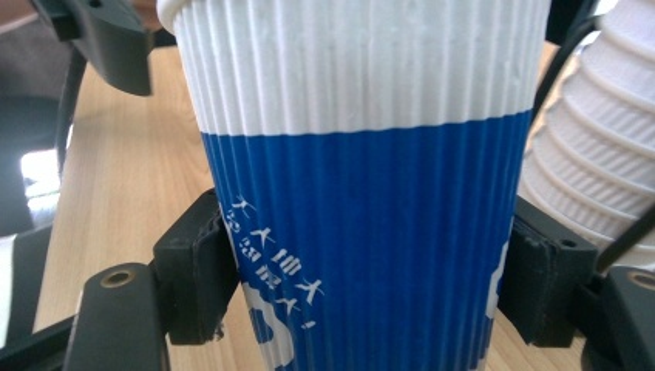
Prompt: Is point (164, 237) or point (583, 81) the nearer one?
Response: point (164, 237)

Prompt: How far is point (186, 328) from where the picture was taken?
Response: 6.8 cm

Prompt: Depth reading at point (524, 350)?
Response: 16.7 cm

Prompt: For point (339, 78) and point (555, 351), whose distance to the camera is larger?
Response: point (555, 351)

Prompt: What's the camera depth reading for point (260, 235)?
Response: 5.9 cm

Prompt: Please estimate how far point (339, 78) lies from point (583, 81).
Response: 14.2 cm

